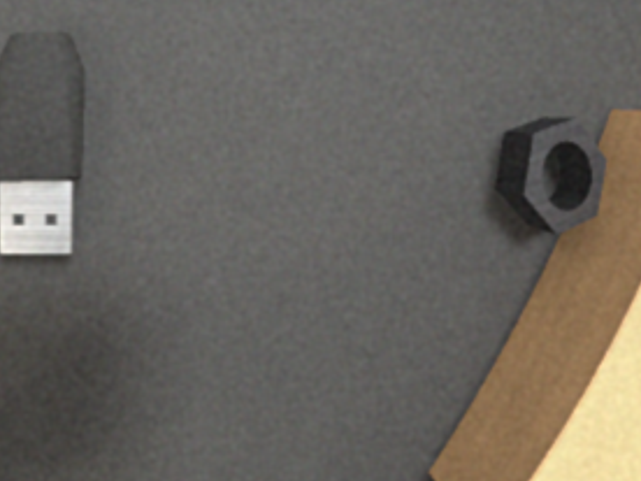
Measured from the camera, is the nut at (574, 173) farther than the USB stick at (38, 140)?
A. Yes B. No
A
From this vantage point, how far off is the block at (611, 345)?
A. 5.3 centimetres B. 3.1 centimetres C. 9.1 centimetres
C
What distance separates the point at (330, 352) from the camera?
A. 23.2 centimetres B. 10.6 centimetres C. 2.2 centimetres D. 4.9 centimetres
B
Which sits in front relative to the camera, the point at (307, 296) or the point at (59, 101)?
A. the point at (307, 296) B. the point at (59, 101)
B
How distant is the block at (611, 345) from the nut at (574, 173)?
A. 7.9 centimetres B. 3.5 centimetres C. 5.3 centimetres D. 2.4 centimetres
B
